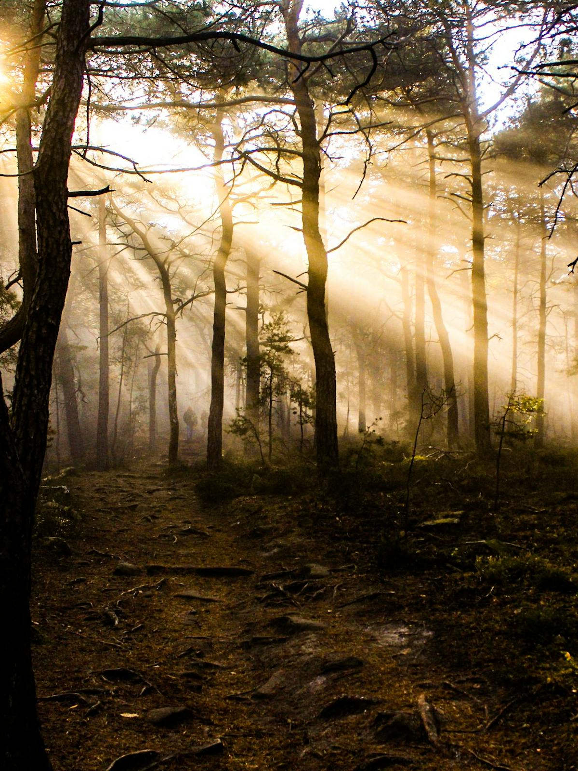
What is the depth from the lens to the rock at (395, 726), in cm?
399.8
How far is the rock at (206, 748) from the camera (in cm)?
399.0
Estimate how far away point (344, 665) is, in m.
5.004
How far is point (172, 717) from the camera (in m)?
4.383
